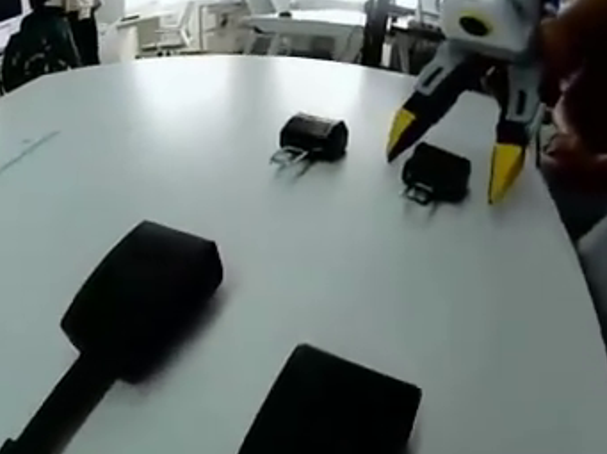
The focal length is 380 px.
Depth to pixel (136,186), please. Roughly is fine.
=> approx. 27 centimetres
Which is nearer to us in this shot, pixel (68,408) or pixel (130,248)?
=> pixel (68,408)
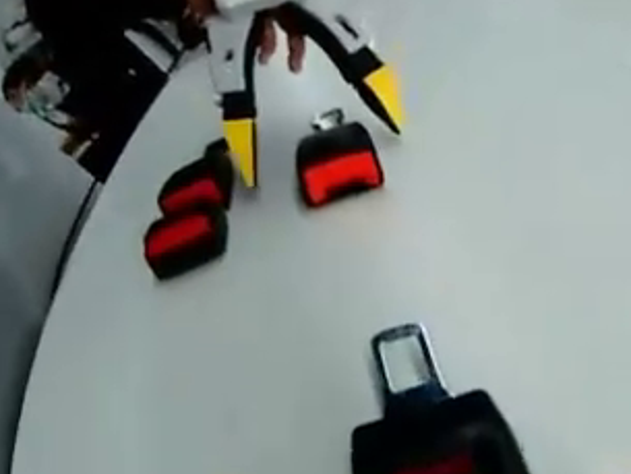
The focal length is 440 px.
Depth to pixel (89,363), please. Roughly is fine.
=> approx. 23 centimetres
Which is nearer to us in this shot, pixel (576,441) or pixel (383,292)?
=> pixel (576,441)
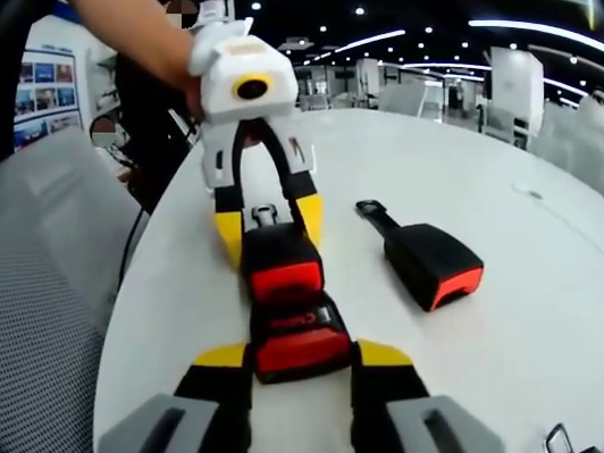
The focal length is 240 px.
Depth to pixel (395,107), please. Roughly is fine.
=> approx. 140 centimetres
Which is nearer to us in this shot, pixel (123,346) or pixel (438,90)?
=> pixel (123,346)
